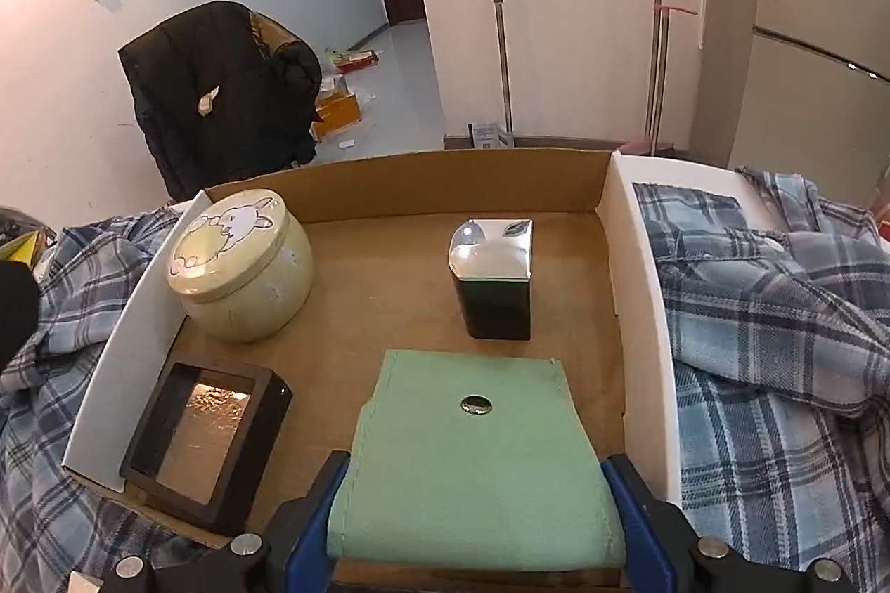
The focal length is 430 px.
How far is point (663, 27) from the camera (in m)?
0.860
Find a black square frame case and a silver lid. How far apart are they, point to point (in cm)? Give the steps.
Black square frame case: pixel (207, 441), depth ≈ 15.9 cm
Silver lid: pixel (493, 251), depth ≈ 15.4 cm
Difference in the image plane ≈ 14.4 cm
Depth difference = 15.9 − 15.4 = 0.5 cm
Total distance = √(difference in the image plane² + depth difference²) = √(14.4² + 0.5²) = 14.4 cm
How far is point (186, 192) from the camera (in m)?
1.209
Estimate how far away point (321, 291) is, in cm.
20.8
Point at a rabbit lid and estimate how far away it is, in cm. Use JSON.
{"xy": [240, 262], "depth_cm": 16.4}
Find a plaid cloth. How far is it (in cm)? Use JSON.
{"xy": [829, 385], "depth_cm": 13.3}
